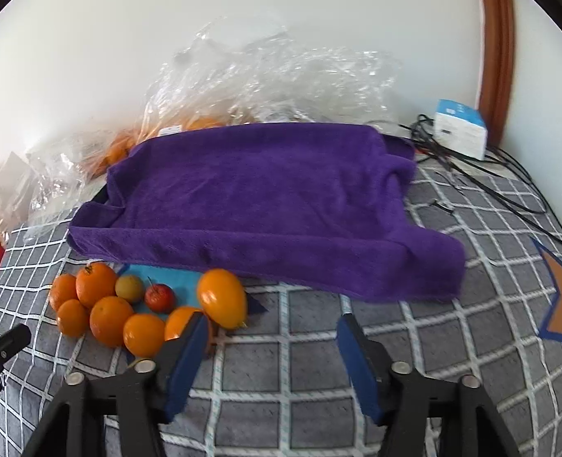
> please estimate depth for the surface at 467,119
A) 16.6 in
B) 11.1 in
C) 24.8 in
B
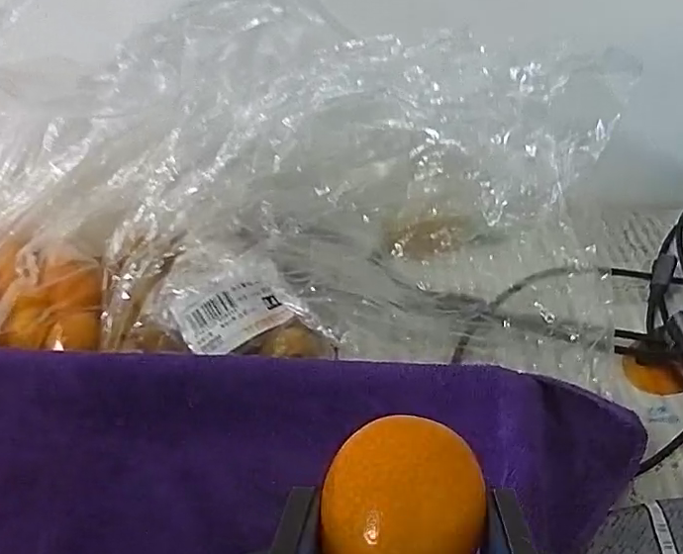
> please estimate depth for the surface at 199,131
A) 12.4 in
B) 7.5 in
A
